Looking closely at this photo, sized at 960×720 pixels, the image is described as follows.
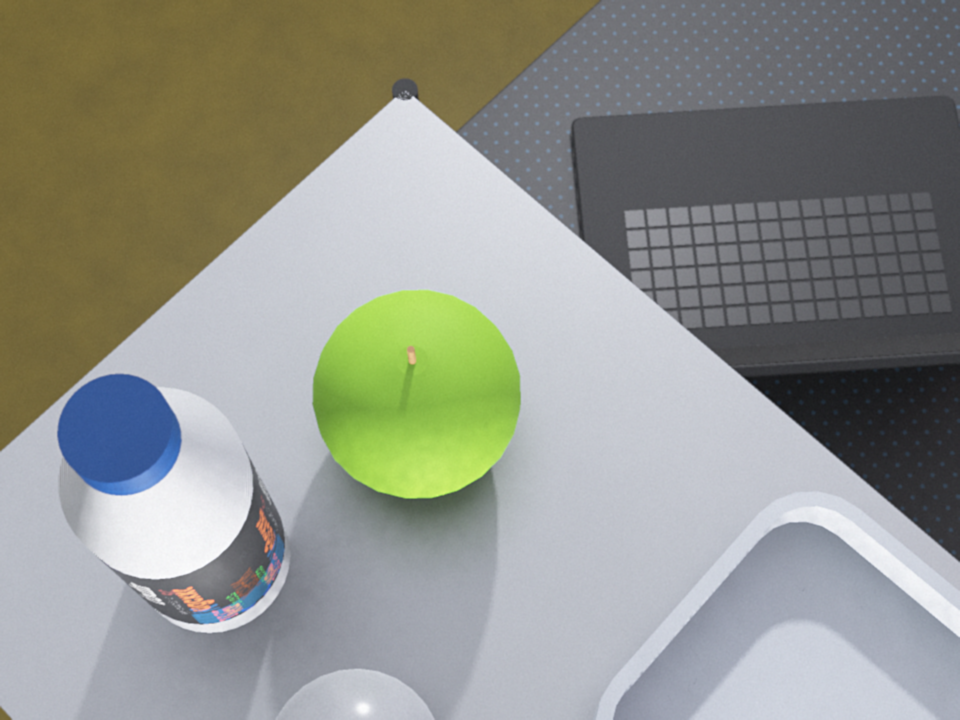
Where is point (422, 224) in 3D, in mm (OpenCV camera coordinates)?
(-22, -52, 575)

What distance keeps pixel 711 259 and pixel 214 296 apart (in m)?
0.764

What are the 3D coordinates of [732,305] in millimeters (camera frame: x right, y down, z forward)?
(211, -46, 1253)

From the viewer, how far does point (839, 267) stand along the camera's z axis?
1.263 meters

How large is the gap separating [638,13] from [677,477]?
2.969 feet

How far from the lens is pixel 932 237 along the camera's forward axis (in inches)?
50.07

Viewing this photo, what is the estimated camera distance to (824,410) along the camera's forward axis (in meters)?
1.232

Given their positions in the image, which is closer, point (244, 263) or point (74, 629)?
point (74, 629)

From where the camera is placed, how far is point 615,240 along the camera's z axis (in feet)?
4.180

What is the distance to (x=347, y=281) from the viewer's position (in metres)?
0.567

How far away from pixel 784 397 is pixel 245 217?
959 millimetres

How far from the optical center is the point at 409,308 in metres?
0.496

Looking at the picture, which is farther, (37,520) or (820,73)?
(820,73)

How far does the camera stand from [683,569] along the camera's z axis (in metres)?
0.527

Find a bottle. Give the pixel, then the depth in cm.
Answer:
[170,502], 40.9 cm

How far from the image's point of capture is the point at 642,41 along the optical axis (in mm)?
1356

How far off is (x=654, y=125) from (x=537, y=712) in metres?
0.876

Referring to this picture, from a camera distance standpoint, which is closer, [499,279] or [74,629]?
[74,629]
